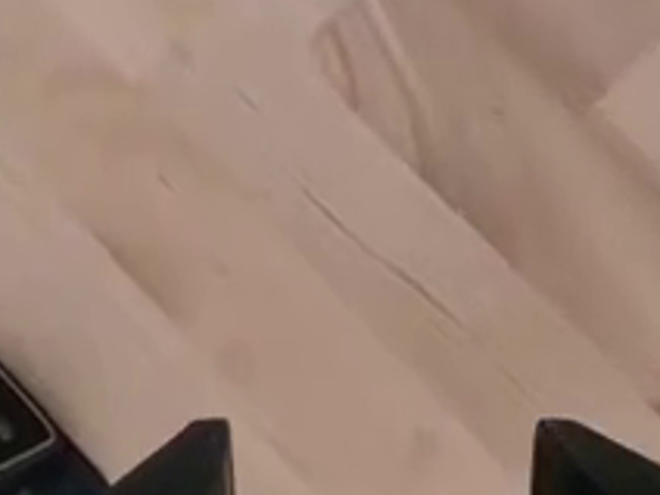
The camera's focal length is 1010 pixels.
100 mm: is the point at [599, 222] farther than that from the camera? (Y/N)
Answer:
Y.
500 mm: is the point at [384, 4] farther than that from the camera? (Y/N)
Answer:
N.
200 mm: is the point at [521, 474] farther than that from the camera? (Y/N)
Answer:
Y.
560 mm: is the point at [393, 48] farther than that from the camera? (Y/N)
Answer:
N.
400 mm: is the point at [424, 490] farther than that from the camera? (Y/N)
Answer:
N.
